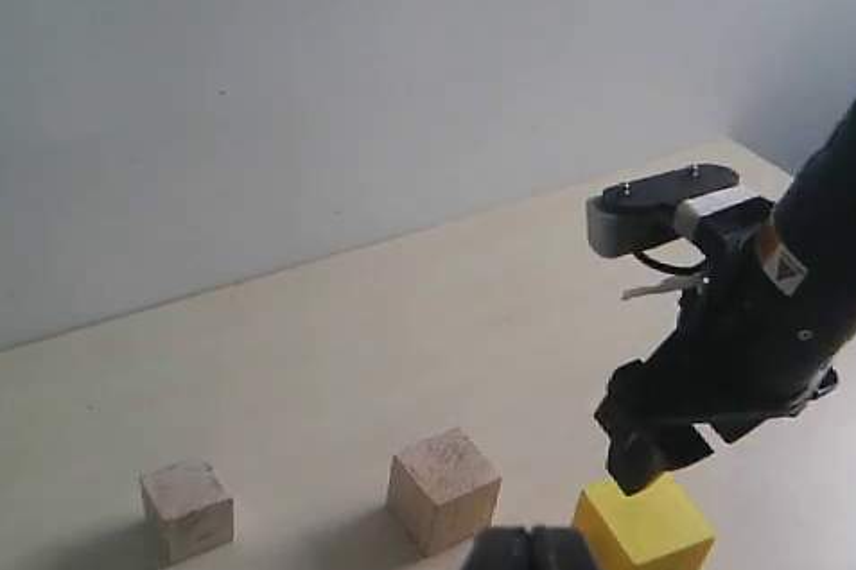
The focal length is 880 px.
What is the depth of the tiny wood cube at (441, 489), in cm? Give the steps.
Real size ≈ 6.9 cm
Opposite edges: (399, 521), (486, 458)
Apparent size = √((486 − 399)² + (521 − 458)²) = 107 px
Depth = focal length × real size / apparent size = 880 × 6.9 / 107 = 56.7 cm
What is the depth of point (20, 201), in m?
0.569
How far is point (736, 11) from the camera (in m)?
0.949
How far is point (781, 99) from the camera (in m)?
1.117
